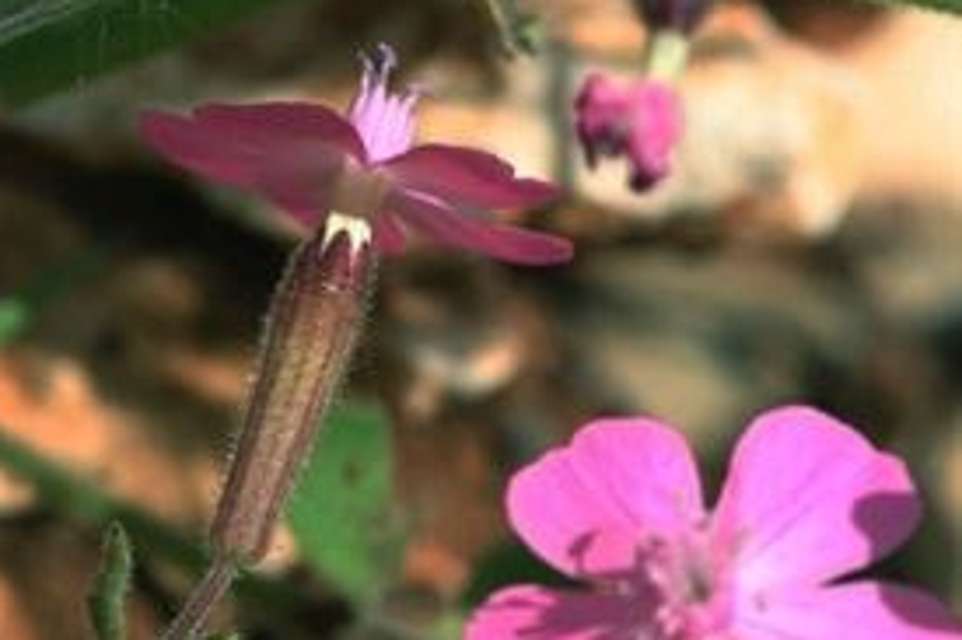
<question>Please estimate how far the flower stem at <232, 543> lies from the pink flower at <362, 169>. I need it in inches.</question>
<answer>0.7</answer>
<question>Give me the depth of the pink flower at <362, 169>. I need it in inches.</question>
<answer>7.9</answer>
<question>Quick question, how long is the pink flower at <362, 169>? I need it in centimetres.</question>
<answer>1.7</answer>
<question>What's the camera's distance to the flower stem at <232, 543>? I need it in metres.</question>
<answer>0.191</answer>
